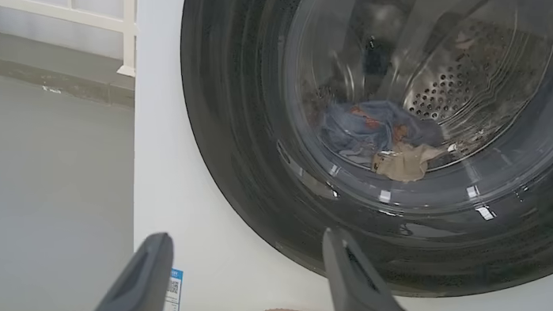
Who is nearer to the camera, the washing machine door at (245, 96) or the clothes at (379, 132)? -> The washing machine door
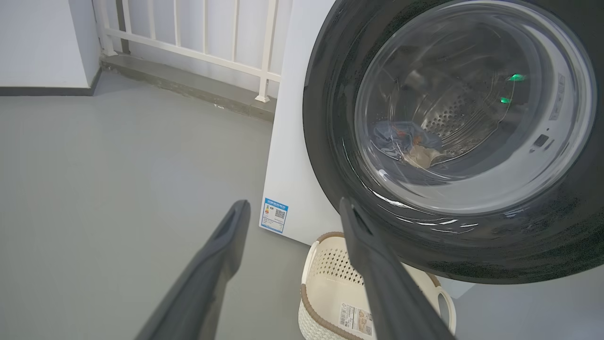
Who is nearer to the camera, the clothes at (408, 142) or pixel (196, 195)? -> The clothes at (408, 142)
